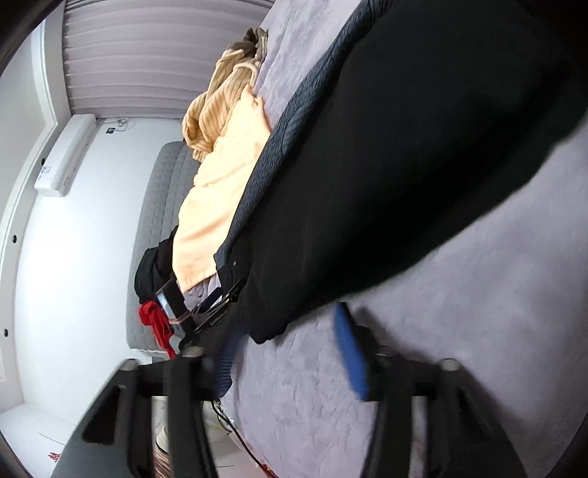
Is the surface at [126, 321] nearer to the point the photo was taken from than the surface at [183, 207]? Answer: no
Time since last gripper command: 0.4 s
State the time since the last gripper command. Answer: 0.4 s
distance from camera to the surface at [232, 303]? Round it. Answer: 33 cm
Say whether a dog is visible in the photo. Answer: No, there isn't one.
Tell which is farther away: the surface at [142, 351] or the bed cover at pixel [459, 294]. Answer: the surface at [142, 351]
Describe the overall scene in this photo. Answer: A wide-angle, tilted view shows a bedroom-like space with dark clothing lying across a grey fabric surface. A peach cloth and a tan knitted item lie further back, with white walls and a white wall-mounted unit beyond. Dark gripper jaws with blue parts are blurred in the foreground.
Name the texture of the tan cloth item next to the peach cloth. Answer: Ribbed or cable-like knit
